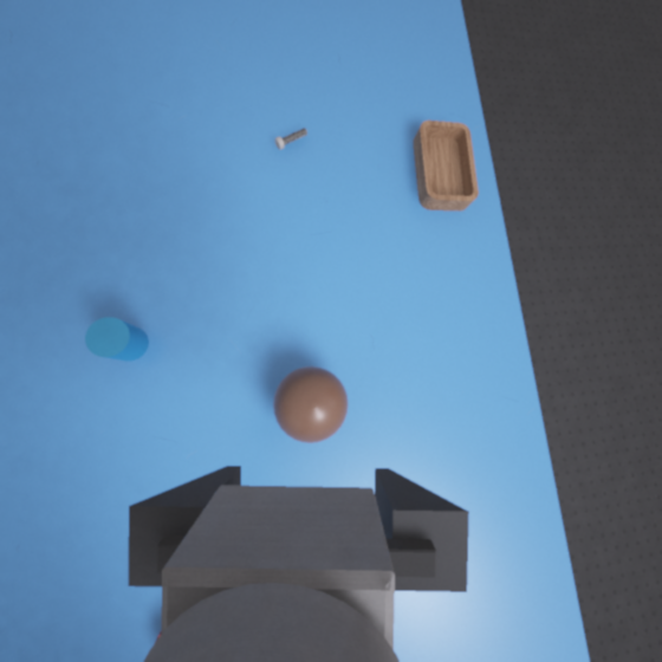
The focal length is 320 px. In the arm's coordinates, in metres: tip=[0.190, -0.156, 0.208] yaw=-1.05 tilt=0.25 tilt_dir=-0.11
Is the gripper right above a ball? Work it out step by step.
Ball: pixel (310, 404)
Going straight down, the gripper lands at: (295, 440)
Error right in the image ≈ 0.009 m
Error up in the image ≈ 0.030 m
Image right, in the arm's axes = (cos(yaw), sin(yaw)) = (cos(-1.05), sin(-1.05)) = (0.498, -0.867)
Image up, in the arm's axes = (-sin(yaw), cos(yaw)) = (0.867, 0.498)
Move = error right * image right + error up * image up = 0.009 * (0.498, -0.867) + 0.030 * (0.867, 0.498) = (0.030, 0.007) m
Goal = tip + move = (0.190, -0.156) + (0.030, 0.007) = (0.220, -0.149) m
Length of the move = sqrt(0.030^2 + 0.007^2) = 0.031 m
Lined up (within 0.02 m)? 0.031 >= 0.02, so no
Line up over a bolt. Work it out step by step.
Bolt: pixel (290, 138)
Going straight down, the gripper lands at: (295, 440)
Error right in the image ≈ -0.015 m
Error up in the image ≈ 0.316 m
Image right, in the arm's axes = (cos(yaw), sin(yaw)) = (cos(-1.05), sin(-1.05)) = (0.498, -0.867)
Image up, in the arm's axes = (-sin(yaw), cos(yaw)) = (0.867, 0.498)
Move = error right * image right + error up * image up = -0.015 * (0.498, -0.867) + 0.316 * (0.867, 0.498) = (0.267, 0.170) m
Goal = tip + move = (0.190, -0.156) + (0.267, 0.170) = (0.457, 0.014) m
Length of the move = sqrt(0.267^2 + 0.170^2) = 0.317 m
Already lined up (within 0.02 m)? 0.317 >= 0.02, so no
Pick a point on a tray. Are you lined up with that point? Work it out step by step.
Tray: pixel (445, 166)
Going straight down, the gripper lands at: (295, 440)
Error right in the image ≈ 0.171 m
Error up in the image ≈ 0.310 m
Image right, in the arm's axes = (cos(yaw), sin(yaw)) = (cos(-1.05), sin(-1.05)) = (0.498, -0.867)
Image up, in the arm's axes = (-sin(yaw), cos(yaw)) = (0.867, 0.498)
Move = error right * image right + error up * image up = 0.171 * (0.498, -0.867) + 0.310 * (0.867, 0.498) = (0.354, 0.006) m
Goal = tip + move = (0.190, -0.156) + (0.354, 0.006) = (0.544, -0.150) m
Length of the move = sqrt(0.354^2 + 0.006^2) = 0.354 m
Lined up (within 0.02 m)? 0.354 >= 0.02, so no
